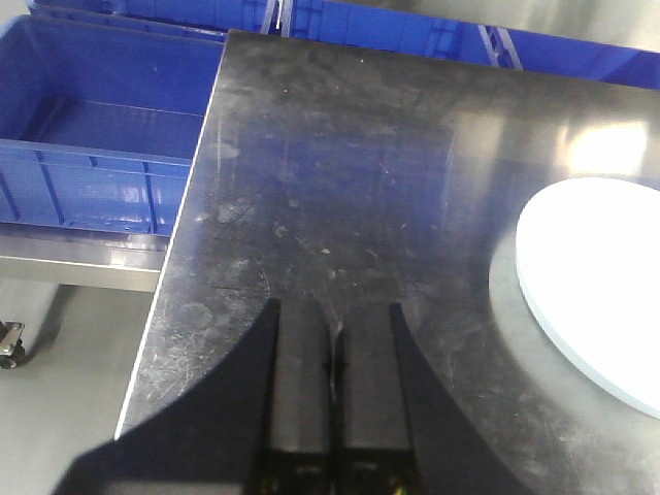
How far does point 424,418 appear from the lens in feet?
0.256

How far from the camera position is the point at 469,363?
279 millimetres

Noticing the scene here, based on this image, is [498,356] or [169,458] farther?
[498,356]

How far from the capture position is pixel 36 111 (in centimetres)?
93.1

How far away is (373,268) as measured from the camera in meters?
0.314

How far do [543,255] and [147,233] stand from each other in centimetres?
63.0

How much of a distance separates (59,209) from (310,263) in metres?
0.590

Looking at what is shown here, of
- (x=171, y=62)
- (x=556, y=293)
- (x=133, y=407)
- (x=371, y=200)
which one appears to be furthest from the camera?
(x=171, y=62)

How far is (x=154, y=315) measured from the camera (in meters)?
0.274

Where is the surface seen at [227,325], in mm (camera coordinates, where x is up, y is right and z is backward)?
(-55, -47, -275)

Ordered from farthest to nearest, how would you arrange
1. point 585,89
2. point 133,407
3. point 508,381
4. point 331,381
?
1. point 585,89
2. point 508,381
3. point 133,407
4. point 331,381

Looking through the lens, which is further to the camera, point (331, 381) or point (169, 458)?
point (331, 381)

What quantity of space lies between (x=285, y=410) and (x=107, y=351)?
1106 millimetres

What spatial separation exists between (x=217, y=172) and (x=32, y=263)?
0.521m

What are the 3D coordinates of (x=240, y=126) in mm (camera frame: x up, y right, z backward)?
(73, -57, -391)

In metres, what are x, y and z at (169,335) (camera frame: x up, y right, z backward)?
(-0.058, -0.076, -0.267)

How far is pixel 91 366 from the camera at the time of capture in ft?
3.436

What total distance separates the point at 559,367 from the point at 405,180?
156 millimetres

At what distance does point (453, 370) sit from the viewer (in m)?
0.275

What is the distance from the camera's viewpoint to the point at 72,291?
1158mm

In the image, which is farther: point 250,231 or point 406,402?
point 250,231

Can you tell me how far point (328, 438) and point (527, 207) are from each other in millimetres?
278

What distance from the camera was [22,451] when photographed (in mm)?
924
